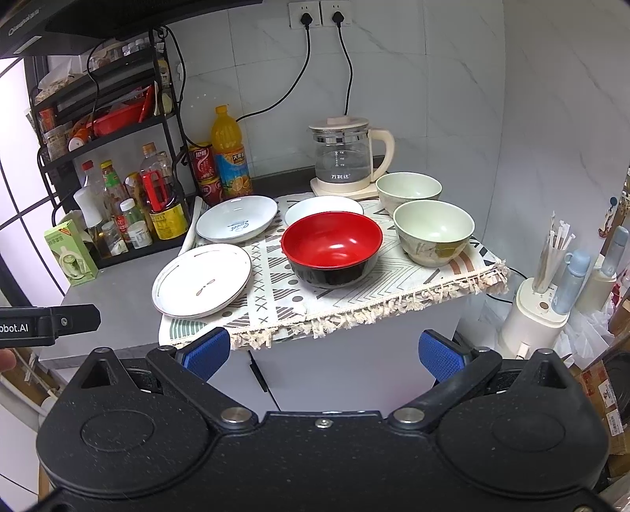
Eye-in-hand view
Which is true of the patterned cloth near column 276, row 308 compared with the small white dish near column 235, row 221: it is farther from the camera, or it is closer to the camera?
closer

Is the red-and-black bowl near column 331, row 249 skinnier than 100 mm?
No

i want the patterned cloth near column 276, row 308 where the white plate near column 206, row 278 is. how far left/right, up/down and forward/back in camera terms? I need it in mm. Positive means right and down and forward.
-147, -42, 68

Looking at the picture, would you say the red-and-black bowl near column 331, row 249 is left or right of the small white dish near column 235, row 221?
right

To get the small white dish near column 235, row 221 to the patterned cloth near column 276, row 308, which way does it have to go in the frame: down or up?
down

